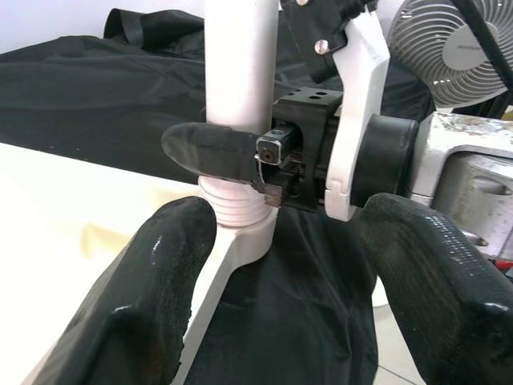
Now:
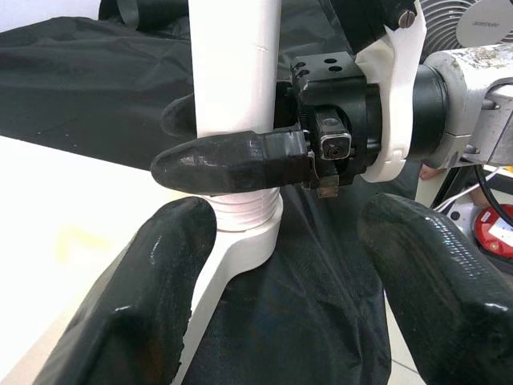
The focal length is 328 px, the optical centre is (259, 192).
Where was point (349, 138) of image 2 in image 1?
moved
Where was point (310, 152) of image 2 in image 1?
moved
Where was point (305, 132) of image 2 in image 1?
moved
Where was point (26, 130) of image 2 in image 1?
[39, 143]
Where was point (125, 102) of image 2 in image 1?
[132, 117]
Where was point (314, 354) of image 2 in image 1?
[308, 350]
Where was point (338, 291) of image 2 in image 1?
[330, 293]
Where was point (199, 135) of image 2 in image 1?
moved
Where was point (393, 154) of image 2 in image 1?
moved
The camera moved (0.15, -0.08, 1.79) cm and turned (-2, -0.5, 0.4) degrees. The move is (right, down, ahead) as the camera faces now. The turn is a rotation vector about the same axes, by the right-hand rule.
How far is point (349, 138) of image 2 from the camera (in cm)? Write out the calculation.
Match in image 1: it moved, so can't triangulate
Depth by eye ≈ 12.6 cm
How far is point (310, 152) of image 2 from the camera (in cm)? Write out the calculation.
Match in image 1: it moved, so can't triangulate
Depth by eye ≈ 13.3 cm
